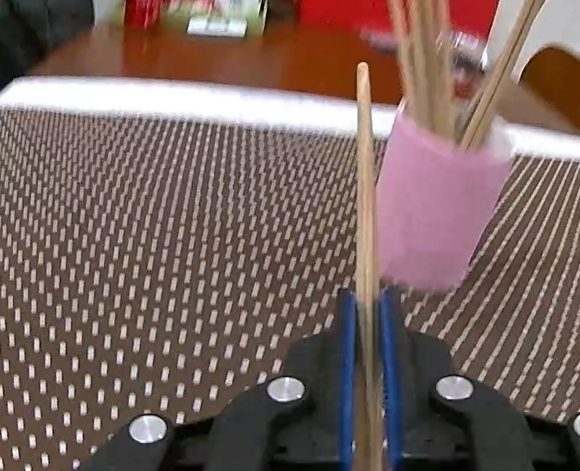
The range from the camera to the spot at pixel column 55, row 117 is 40 centimeters.
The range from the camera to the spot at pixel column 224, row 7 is 77 centimeters.
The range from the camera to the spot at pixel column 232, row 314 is 26 centimeters.
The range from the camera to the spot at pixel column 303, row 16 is 80 centimeters.
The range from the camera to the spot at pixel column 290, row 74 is 57 centimeters.
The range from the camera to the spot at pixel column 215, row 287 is 28 centimeters.
